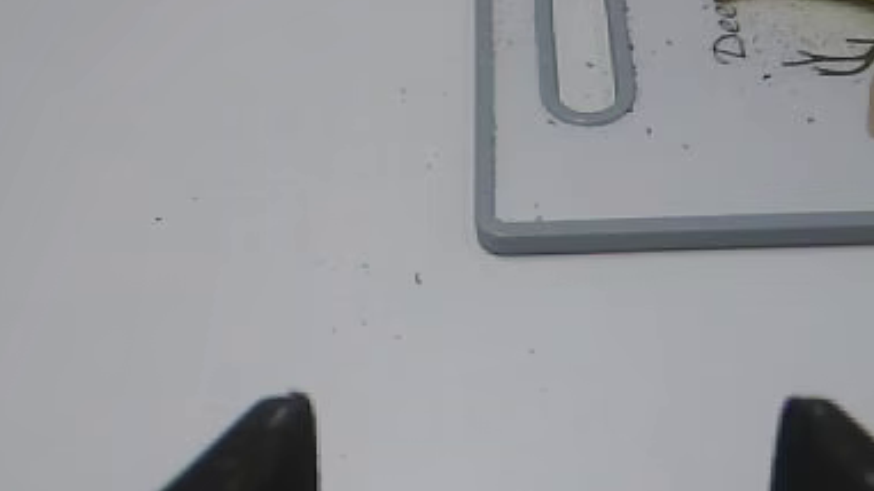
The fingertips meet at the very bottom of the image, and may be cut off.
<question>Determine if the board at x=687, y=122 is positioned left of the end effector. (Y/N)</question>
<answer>N.</answer>
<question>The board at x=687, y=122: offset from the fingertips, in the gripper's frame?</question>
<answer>0.063 metres right / 0.066 metres down / 0.337 metres forward.</answer>
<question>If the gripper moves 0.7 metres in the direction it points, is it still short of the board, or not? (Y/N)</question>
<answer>N.</answer>
